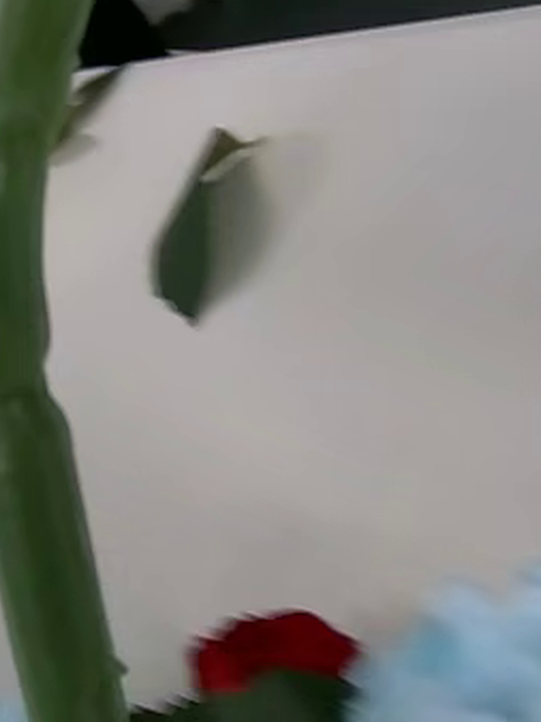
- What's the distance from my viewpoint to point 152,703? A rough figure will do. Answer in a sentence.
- It's about 0.32 metres away.
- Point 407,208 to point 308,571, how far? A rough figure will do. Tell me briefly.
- Approximately 0.16 metres.
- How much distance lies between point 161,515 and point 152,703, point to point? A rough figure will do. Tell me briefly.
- Around 0.08 metres.
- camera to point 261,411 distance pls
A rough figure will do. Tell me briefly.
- 0.36 metres from the camera.
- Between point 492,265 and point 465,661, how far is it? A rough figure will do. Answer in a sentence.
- The distance is about 0.18 metres.
